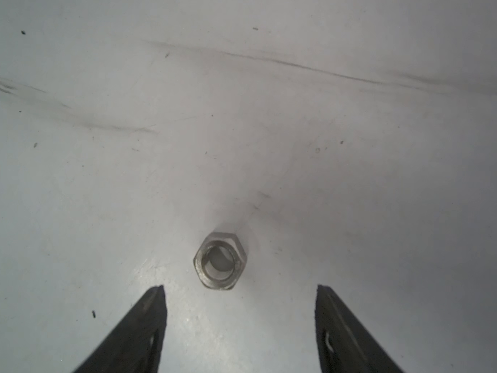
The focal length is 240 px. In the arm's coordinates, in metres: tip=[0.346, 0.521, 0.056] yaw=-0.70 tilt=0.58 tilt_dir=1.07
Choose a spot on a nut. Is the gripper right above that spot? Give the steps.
Nut: at (221, 255)
Going straight down, the gripper lands at: (252, 272)
Gap right in the picture ≈ -0.016 m
Gap up in the picture ≈ 0.008 m
Picture right, in the arm's axes = (cos(yaw), sin(yaw)) = (cos(-0.70), sin(-0.70)) = (0.765, -0.644)
Picture up, in the arm's axes = (-sin(yaw), cos(yaw)) = (0.644, 0.765)
Move = gap right × picture right + gap up × picture up = -0.016 × (0.765, -0.644) + 0.008 × (0.644, 0.765) = (-0.007, 0.016) m
Target = tip + move = (0.346, 0.521) + (-0.007, 0.016) = (0.339, 0.537) m
Length of the move = √((-0.007)² + 0.016²) = 0.017 m
Lined up (within 0.02 m)? 0.017 < 0.02, so yes
